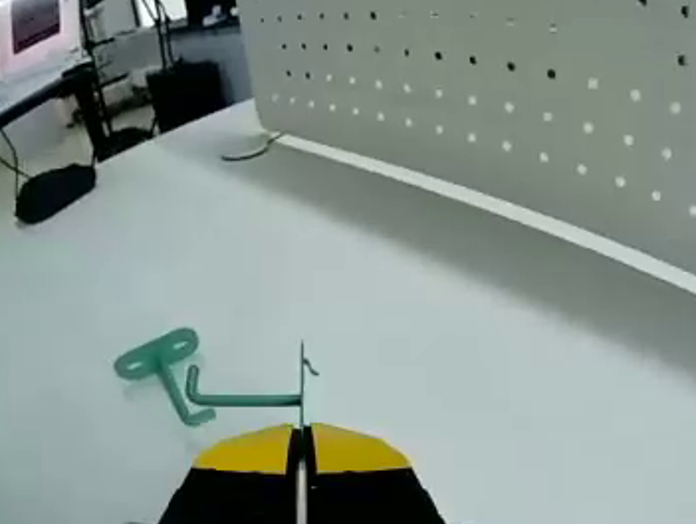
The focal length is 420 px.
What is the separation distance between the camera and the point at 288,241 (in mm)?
272

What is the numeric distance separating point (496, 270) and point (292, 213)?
149 mm

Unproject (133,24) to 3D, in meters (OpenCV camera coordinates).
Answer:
(-2.894, -3.260, 4.550)

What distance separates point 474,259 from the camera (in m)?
0.241

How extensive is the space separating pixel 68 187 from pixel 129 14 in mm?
6040

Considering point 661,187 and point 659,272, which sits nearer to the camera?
point 661,187

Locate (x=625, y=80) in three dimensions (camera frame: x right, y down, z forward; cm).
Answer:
(15.1, -9.1, 17.2)

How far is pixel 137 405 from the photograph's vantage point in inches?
6.83

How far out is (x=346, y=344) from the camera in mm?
200

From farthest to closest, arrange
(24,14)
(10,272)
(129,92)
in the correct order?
(129,92), (24,14), (10,272)

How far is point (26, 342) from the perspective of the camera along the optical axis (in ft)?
0.672

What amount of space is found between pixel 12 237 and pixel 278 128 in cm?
29.5

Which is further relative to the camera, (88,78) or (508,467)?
(88,78)

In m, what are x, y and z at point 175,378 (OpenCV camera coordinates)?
(-0.082, 0.058, 0.186)

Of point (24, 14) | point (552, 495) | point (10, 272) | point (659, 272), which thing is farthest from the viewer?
point (24, 14)

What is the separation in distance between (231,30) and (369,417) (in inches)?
90.50

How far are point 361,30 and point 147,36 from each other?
504.8 centimetres

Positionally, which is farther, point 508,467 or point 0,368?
point 0,368

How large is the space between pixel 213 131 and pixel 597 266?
42.4 centimetres

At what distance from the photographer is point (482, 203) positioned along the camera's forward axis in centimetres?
28.7

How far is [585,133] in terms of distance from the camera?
0.675ft

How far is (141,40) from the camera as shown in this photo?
3967 millimetres

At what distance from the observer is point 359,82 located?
0.301 metres
